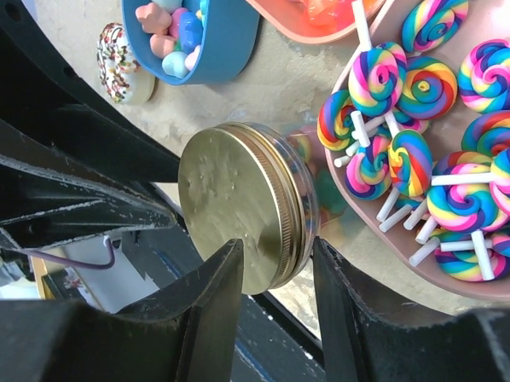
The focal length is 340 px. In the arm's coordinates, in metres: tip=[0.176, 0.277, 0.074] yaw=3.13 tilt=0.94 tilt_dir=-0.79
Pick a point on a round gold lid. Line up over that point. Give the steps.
Round gold lid: pixel (235, 190)
Spot straight below the gripper: (276, 244)
Gap right in the image ≈ -0.020 m
Gap up in the image ≈ 0.023 m
Image right, in the arm's axes = (cos(yaw), sin(yaw)) = (cos(3.13), sin(3.13)) = (-1.000, 0.012)
Image up, in the arm's axes = (-sin(yaw), cos(yaw)) = (-0.012, -1.000)
Move = gap right * image right + gap up * image up = -0.020 * (-1.000, 0.012) + 0.023 * (-0.012, -1.000) = (0.020, -0.023) m
New position = tip + move = (0.176, 0.277) + (0.020, -0.023) = (0.196, 0.254) m
Length of the move = sqrt(0.020^2 + (-0.023)^2) = 0.030 m
Already lined up (within 0.02 m)? 0.030 >= 0.02, so no
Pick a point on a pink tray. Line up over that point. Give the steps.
Pink tray: pixel (499, 15)
Spot straight below the gripper: (276, 244)
Gap right in the image ≈ 0.062 m
Gap up in the image ≈ 0.091 m
Image right, in the arm's axes = (cos(yaw), sin(yaw)) = (cos(3.13), sin(3.13)) = (-1.000, 0.012)
Image up, in the arm's axes = (-sin(yaw), cos(yaw)) = (-0.012, -1.000)
Move = gap right * image right + gap up * image up = 0.062 * (-1.000, 0.012) + 0.091 * (-0.012, -1.000) = (-0.063, -0.090) m
New position = tip + move = (0.176, 0.277) + (-0.063, -0.090) = (0.113, 0.187) m
Length of the move = sqrt((-0.063)^2 + (-0.090)^2) = 0.110 m
Already lined up (within 0.02 m)? 0.110 >= 0.02, so no
